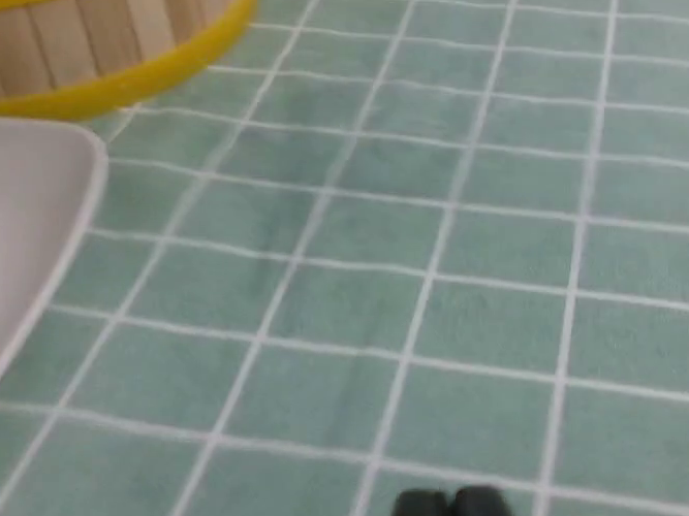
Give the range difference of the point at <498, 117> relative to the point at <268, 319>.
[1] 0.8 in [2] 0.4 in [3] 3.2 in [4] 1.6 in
[3]

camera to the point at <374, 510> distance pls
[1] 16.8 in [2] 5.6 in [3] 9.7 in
[3]

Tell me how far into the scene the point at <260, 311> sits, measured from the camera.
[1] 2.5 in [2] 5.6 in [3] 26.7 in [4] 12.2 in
[4]

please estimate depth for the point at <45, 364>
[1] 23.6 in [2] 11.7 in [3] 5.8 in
[2]

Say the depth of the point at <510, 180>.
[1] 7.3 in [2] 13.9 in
[2]

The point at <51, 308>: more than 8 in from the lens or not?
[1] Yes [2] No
[1]

